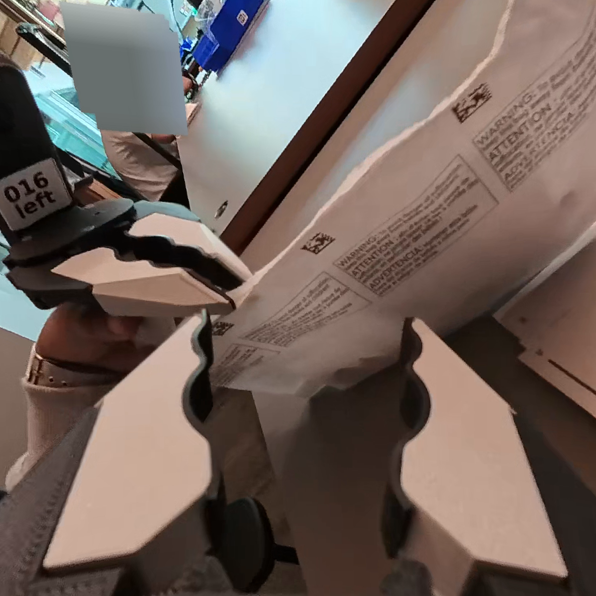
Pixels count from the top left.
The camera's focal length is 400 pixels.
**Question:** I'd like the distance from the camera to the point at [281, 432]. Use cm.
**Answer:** 30cm

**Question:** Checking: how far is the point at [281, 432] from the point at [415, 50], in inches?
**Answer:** 17in

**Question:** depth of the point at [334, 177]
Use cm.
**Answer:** 46cm

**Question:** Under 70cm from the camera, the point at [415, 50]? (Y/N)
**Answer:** Y

